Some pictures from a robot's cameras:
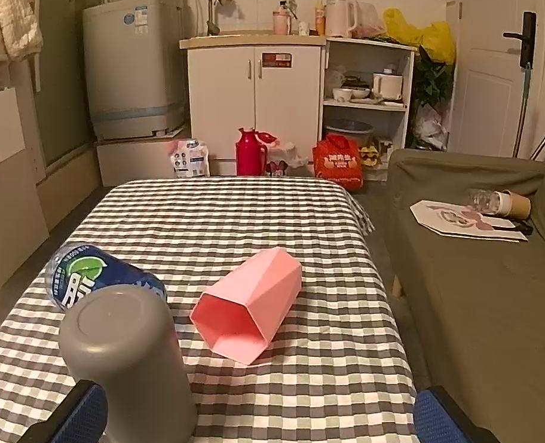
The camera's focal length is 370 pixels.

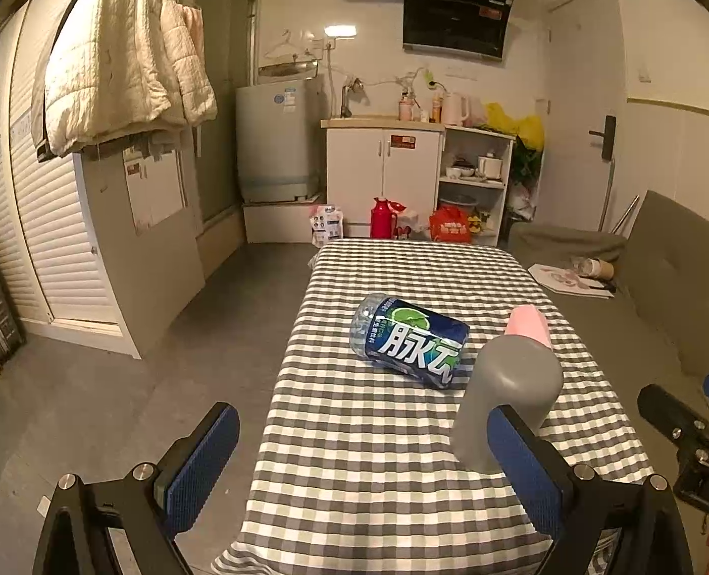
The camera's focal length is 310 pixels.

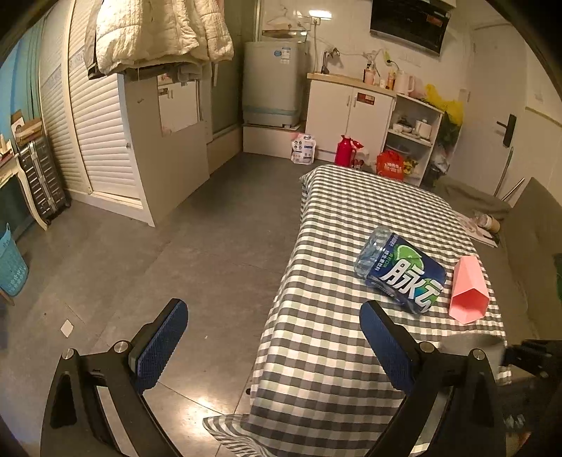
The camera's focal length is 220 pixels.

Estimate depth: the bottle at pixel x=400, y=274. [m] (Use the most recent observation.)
Looks like 0.210 metres.
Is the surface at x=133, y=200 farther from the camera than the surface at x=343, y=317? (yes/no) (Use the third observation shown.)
yes
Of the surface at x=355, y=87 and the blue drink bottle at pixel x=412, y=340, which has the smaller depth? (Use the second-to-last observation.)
The blue drink bottle at pixel x=412, y=340 is the nearer one.
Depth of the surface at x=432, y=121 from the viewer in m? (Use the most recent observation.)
Roughly 1.399 metres.
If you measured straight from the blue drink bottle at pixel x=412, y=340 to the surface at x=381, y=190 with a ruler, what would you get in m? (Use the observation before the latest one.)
They're about 1.786 metres apart.
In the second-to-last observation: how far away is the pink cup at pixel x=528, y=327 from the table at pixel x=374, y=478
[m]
Roughly 0.220 metres.
